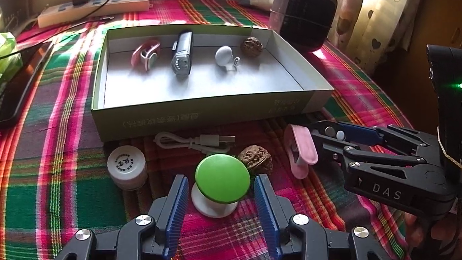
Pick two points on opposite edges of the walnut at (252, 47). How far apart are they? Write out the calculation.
True size: about 2.9 cm
Edges: (244, 39), (259, 54)
Size in the image = sqrt((259 - 244)^2 + (54 - 39)^2) = 21 px
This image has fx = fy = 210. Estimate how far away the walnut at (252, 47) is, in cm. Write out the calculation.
Distance = focal length * true size / size in the image = 210 * 2.9 / 21 = 29.0 cm
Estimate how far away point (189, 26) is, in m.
0.25
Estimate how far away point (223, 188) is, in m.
0.12
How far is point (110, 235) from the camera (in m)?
0.07
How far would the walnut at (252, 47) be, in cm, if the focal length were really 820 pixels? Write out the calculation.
Distance = focal length * true size / size in the image = 820 * 2.9 / 21 = 113.2 cm
